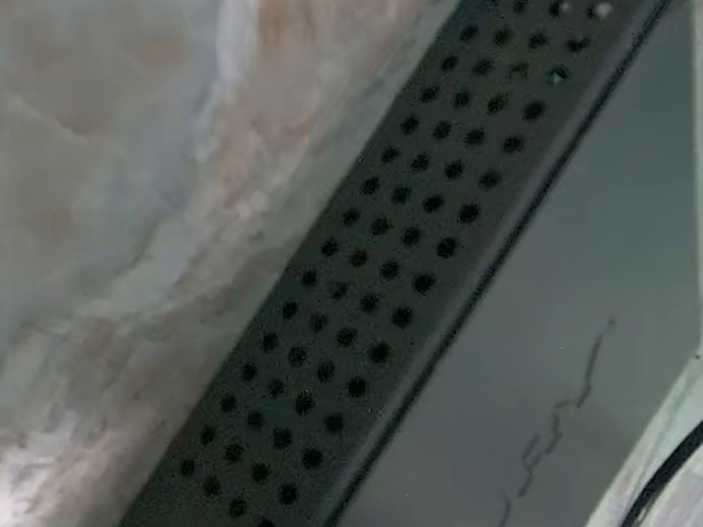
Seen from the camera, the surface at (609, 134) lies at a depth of 11.4 cm.
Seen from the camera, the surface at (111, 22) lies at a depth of 7.3 cm.
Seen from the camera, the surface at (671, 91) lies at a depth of 12.5 cm.
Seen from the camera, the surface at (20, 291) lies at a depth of 7.2 cm.
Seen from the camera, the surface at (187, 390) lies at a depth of 9.7 cm.
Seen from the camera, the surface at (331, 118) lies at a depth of 10.5 cm.
